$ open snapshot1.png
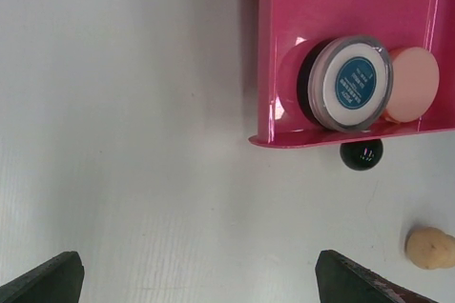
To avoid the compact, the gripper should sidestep left.
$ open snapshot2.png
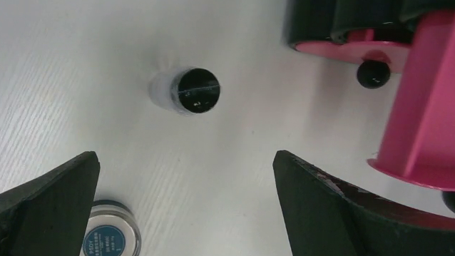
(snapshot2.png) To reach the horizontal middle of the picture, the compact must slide right.
